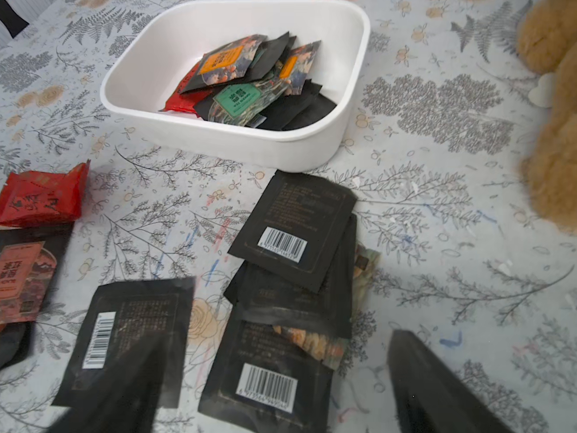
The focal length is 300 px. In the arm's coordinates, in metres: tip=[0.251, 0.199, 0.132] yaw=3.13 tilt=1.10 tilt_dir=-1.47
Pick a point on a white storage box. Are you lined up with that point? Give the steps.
White storage box: at (197, 25)
Where the gripper would land if lowered vertically: (314, 378)
Offset right in the image ~ -0.115 m
Offset up in the image ~ 0.329 m
Image right, in the arm's axes = (cos(yaw), sin(yaw)) = (cos(3.13), sin(3.13)) = (-1.000, 0.012)
Image up, in the arm's axes = (-sin(yaw), cos(yaw)) = (-0.012, -1.000)
Move = offset right * image right + offset up * image up = -0.115 * (-1.000, 0.012) + 0.329 * (-0.012, -1.000) = (0.111, -0.330) m
Target = tip + move = (0.251, 0.199) + (0.111, -0.330) = (0.362, -0.131) m
Length of the move = sqrt(0.111**2 + (-0.330)**2) = 0.348 m
Lined up (within 0.02 m)? 0.348 >= 0.02, so no
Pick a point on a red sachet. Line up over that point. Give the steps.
Red sachet: at (40, 197)
Where the gripper would land if lowered vertically: (314, 378)
Offset right in the image ~ -0.250 m
Offset up in the image ~ 0.133 m
Image right, in the arm's axes = (cos(yaw), sin(yaw)) = (cos(3.13), sin(3.13)) = (-1.000, 0.012)
Image up, in the arm's axes = (-sin(yaw), cos(yaw)) = (-0.012, -1.000)
Move = offset right * image right + offset up * image up = -0.250 * (-1.000, 0.012) + 0.133 * (-0.012, -1.000) = (0.248, -0.136) m
Target = tip + move = (0.251, 0.199) + (0.248, -0.136) = (0.499, 0.063) m
Length of the move = sqrt(0.248**2 + (-0.136)**2) = 0.283 m
Lined up before moving (within 0.02 m)? 0.283 >= 0.02, so no
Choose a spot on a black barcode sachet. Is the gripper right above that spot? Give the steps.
Black barcode sachet: at (280, 242)
Where the gripper would land if lowered vertically: (314, 378)
Offset right in the image ~ -0.020 m
Offset up in the image ~ 0.081 m
Image right, in the arm's axes = (cos(yaw), sin(yaw)) = (cos(3.13), sin(3.13)) = (-1.000, 0.012)
Image up, in the arm's axes = (-sin(yaw), cos(yaw)) = (-0.012, -1.000)
Move = offset right * image right + offset up * image up = -0.020 * (-1.000, 0.012) + 0.081 * (-0.012, -1.000) = (0.019, -0.081) m
Target = tip + move = (0.251, 0.199) + (0.019, -0.081) = (0.270, 0.118) m
Length of the move = sqrt(0.019**2 + (-0.081)**2) = 0.083 m
Lined up (within 0.02 m)? 0.083 >= 0.02, so no
